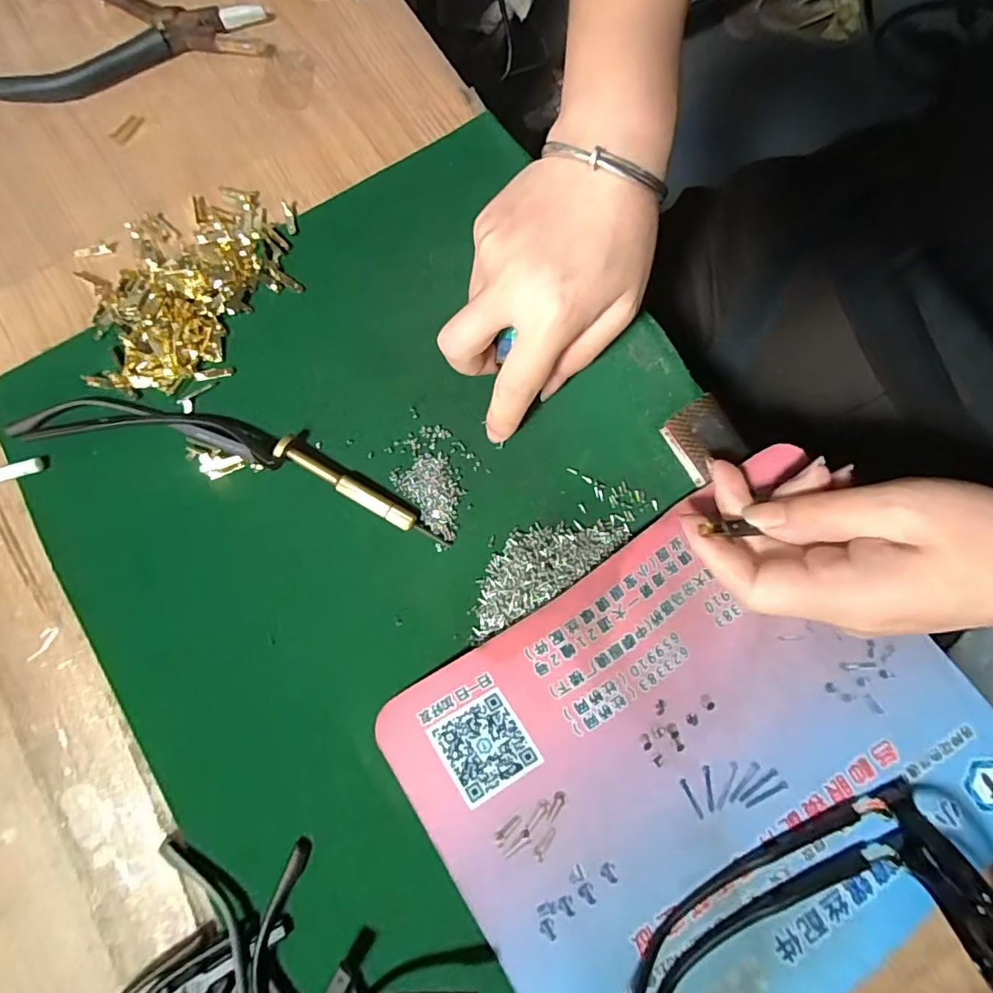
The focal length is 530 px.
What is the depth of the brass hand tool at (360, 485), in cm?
25.8
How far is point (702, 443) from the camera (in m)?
0.264
